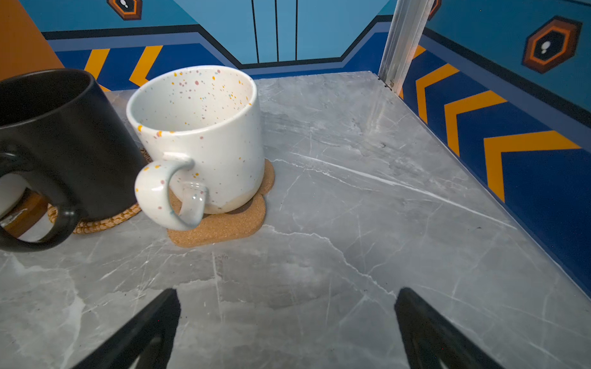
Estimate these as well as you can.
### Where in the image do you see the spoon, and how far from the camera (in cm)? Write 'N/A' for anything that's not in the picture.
N/A

### The paw-shaped coaster is how far from the camera? Give it in cm. Round it. Digits only. Write 'N/A' for anything that's not in the picture.
19

